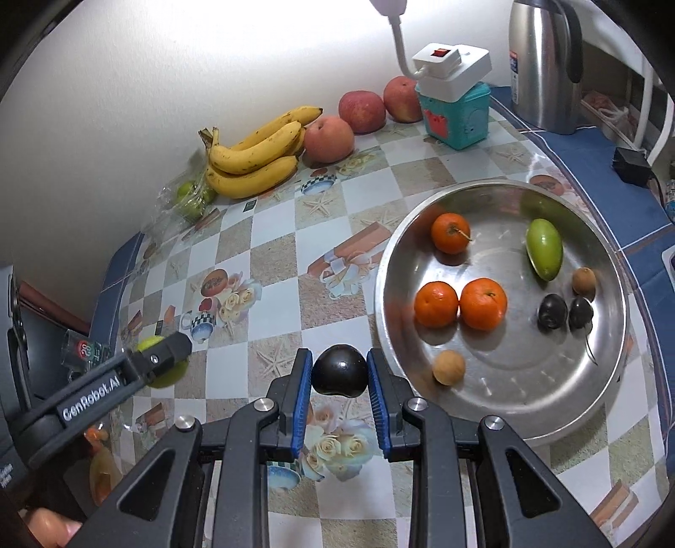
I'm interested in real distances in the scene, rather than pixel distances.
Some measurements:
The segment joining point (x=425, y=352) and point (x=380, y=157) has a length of 256 millimeters.
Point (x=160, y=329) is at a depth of 334 millimeters.
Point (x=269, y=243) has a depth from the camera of 311 millimeters.
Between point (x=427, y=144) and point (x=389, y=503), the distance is 406 millimeters.
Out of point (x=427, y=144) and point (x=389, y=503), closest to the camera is point (x=389, y=503).
